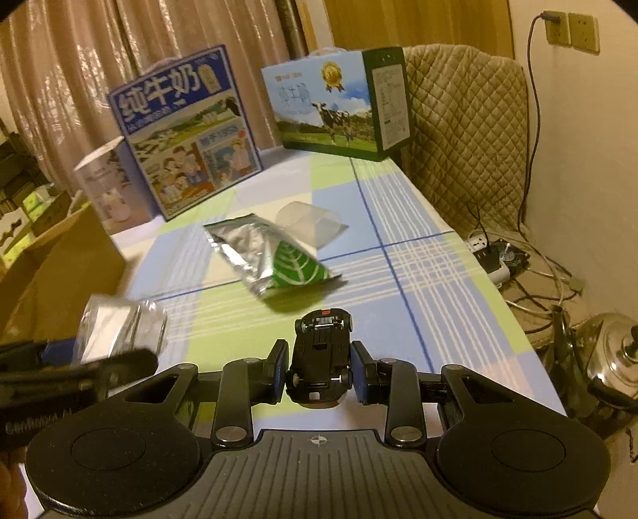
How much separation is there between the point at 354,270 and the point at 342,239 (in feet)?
0.189

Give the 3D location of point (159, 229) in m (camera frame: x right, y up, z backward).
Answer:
(-0.302, 0.088, -0.506)

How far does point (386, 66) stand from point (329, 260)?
0.358m

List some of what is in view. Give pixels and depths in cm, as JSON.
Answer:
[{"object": "black toy car", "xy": [321, 355], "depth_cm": 13.4}, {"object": "foil pouch", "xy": [265, 255], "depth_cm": 30.6}]

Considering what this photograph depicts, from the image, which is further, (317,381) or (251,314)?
(251,314)

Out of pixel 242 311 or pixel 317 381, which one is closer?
pixel 317 381

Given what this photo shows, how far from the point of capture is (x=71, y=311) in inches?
10.90

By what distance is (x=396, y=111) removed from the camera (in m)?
0.470

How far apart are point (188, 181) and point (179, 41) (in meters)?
1.171

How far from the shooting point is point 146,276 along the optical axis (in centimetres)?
40.4

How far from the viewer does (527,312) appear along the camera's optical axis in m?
0.551

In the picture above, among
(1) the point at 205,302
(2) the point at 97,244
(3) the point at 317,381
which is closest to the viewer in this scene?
(3) the point at 317,381

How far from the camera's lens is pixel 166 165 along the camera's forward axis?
1.522ft

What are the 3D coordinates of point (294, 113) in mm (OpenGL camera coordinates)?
(-51, 337, -556)

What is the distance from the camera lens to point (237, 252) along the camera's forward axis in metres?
0.339

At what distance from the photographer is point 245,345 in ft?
0.903

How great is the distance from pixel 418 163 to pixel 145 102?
59.3 centimetres

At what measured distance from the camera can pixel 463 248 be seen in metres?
0.304
